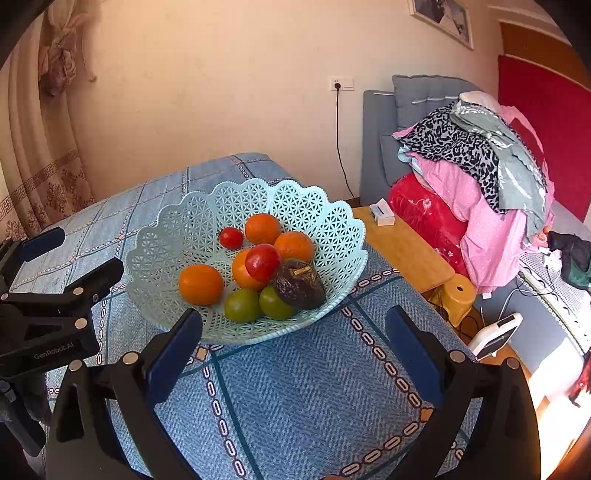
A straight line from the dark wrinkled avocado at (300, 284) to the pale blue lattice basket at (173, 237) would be 16.2 centimetres long.
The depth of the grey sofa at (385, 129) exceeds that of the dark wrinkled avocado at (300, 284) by 112.5 centimetres.
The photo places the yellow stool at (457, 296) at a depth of 80.9 centimetres.
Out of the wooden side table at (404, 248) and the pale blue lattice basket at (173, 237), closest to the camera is the pale blue lattice basket.
